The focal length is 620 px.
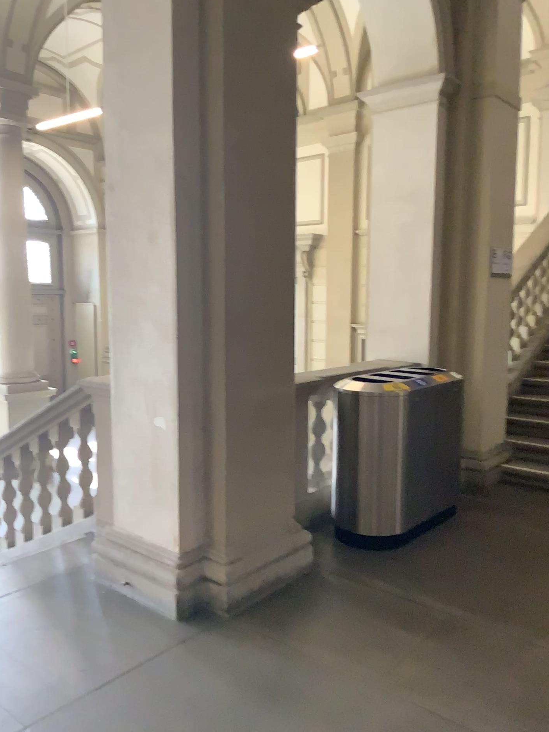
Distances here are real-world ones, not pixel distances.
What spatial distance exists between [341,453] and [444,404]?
2.46 ft

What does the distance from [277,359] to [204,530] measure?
953mm

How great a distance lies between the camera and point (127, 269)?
10.5 feet

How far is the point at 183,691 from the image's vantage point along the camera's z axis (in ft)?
8.06

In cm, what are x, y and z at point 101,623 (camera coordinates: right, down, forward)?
(-82, 121, 295)

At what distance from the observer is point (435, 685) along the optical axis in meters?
2.50

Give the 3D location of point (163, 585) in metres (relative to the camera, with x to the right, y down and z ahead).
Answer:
(-0.55, 1.08, 3.08)

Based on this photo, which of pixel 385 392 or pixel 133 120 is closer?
pixel 133 120

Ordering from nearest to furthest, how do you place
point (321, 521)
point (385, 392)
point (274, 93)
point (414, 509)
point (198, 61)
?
point (198, 61)
point (274, 93)
point (385, 392)
point (414, 509)
point (321, 521)

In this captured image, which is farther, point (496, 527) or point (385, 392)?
point (496, 527)

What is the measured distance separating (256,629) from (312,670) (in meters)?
0.40

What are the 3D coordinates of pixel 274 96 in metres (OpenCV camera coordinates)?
(0.00, -1.37, 3.14)

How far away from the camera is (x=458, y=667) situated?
261 centimetres

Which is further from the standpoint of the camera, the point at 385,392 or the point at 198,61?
the point at 385,392

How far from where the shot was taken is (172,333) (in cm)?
299

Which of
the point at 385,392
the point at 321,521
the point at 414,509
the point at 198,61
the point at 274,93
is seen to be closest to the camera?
the point at 198,61

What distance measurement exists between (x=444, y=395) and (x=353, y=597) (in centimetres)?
149

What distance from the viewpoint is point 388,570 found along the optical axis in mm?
3537

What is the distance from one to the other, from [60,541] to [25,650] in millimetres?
1229

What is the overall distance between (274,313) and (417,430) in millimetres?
1307

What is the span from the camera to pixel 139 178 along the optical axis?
303 cm

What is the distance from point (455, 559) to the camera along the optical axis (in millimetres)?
3700

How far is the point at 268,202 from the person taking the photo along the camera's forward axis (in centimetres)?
316
